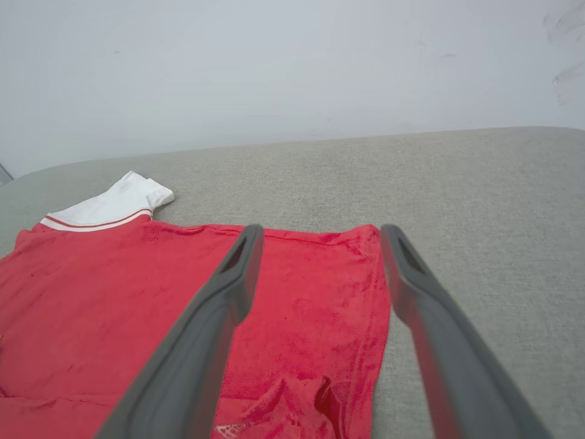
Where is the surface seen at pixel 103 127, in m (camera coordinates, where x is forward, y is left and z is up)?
(0.756, 0.462, 0.225)

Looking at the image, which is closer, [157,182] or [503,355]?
[503,355]

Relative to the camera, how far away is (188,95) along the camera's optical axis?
2.126 ft

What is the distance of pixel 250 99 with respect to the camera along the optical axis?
0.623 m

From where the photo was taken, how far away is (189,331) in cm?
6.7

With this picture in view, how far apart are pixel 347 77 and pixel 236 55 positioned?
8.53 inches

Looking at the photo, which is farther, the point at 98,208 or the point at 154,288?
the point at 98,208

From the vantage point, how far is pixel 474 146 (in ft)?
1.207

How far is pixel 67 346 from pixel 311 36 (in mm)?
553

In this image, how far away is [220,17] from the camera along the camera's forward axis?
53.8 cm

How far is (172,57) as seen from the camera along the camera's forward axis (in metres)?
0.604

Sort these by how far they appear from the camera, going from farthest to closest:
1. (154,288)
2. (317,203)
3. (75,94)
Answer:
1. (75,94)
2. (317,203)
3. (154,288)

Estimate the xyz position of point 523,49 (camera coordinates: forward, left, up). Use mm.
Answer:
(454, -389, 287)

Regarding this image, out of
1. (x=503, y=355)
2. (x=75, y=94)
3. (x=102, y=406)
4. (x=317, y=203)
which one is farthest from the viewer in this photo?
(x=75, y=94)

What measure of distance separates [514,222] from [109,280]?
38.8cm

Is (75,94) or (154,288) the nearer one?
(154,288)

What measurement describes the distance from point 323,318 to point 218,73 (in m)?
0.557

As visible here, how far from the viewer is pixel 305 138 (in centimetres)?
65.1

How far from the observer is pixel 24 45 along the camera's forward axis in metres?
0.661

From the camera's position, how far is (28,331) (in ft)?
0.914

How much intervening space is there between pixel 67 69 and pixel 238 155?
19.96 inches

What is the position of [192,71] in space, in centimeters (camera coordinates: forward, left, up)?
(61.3, 20.1, 30.0)

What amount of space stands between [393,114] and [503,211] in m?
0.367
